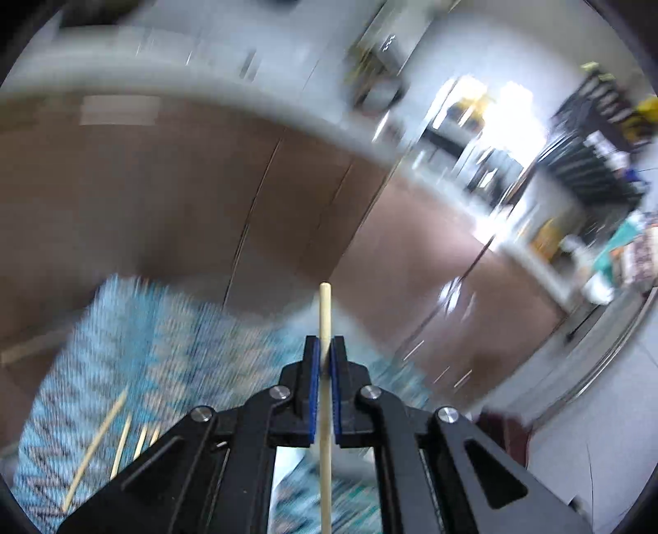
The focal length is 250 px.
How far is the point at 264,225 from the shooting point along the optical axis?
1.767 feet

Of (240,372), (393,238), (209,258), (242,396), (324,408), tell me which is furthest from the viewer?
(393,238)

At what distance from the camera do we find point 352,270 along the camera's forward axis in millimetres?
1082

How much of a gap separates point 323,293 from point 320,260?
80.1 cm

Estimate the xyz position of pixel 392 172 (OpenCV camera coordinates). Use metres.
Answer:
(0.253, -0.397, 0.883)

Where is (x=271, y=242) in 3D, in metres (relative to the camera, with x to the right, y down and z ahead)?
(-0.135, -0.085, 0.608)

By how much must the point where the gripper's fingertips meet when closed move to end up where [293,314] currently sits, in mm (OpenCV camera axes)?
(-142, 133, 974)

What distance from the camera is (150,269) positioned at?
0.35 metres

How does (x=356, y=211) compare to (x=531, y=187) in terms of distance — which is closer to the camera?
(x=356, y=211)

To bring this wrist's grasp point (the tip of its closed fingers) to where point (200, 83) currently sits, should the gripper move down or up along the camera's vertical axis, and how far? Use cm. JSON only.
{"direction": "up", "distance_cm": 27.2}

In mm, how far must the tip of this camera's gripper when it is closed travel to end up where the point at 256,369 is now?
230

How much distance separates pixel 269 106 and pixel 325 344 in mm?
371

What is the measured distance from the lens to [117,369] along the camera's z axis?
0.693 feet

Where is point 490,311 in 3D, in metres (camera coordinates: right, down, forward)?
(0.620, 0.131, 0.803)

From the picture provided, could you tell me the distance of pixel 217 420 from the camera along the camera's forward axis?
6.6 cm

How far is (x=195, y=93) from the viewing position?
8.69 inches

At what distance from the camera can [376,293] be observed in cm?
104.7

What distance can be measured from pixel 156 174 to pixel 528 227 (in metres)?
1.52

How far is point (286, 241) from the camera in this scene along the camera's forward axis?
2.158 ft

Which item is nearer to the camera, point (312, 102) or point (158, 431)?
point (158, 431)

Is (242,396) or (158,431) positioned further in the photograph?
(242,396)

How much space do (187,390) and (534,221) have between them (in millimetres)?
1550

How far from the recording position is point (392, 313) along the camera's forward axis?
1028mm

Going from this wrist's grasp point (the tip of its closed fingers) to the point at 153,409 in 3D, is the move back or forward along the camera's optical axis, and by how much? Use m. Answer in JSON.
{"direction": "forward", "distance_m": 0.075}

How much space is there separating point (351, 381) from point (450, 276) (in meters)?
0.90

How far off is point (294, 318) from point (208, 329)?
31.66 inches

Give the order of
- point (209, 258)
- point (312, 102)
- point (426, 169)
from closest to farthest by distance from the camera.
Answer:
point (209, 258) < point (426, 169) < point (312, 102)
